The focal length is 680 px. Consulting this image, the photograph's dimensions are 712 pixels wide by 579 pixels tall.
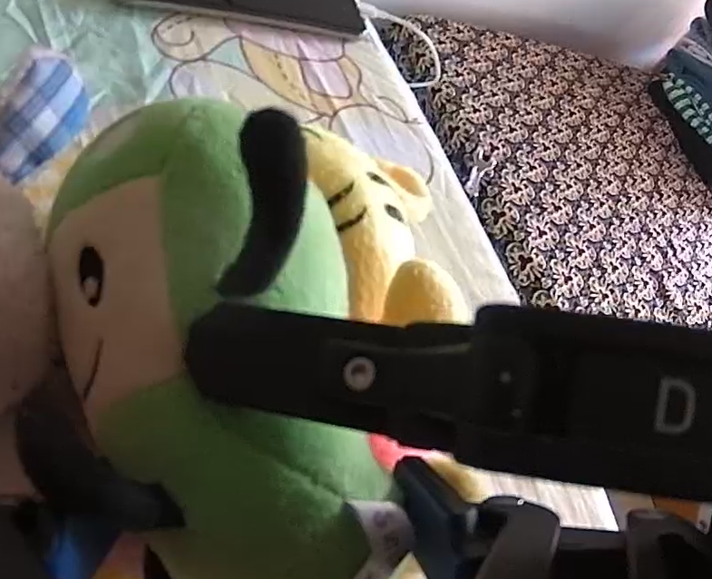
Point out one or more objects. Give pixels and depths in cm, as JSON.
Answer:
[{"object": "green plush", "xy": [238, 446], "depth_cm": 11.9}]

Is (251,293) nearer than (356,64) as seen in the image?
Yes

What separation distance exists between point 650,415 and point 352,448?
0.217 ft

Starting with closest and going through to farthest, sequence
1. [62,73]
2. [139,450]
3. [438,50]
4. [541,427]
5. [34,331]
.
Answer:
[541,427] → [139,450] → [34,331] → [62,73] → [438,50]

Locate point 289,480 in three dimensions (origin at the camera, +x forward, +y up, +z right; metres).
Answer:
(0.118, -0.034, -0.012)

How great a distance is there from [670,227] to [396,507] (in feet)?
2.531

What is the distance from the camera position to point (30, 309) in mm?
141

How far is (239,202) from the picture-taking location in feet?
0.428

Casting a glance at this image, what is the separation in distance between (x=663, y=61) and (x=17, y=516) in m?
1.197

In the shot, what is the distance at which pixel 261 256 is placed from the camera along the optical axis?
118 millimetres

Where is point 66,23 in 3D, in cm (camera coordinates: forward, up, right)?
(32.8, 14.9, -15.5)

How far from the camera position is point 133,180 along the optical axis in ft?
0.441

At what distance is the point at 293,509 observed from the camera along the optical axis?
4.63 inches

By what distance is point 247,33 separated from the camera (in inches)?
15.26

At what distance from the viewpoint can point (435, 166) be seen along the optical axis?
403 mm

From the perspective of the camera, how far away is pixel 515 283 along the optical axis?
617mm

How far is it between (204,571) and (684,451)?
0.091 metres

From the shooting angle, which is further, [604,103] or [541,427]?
[604,103]
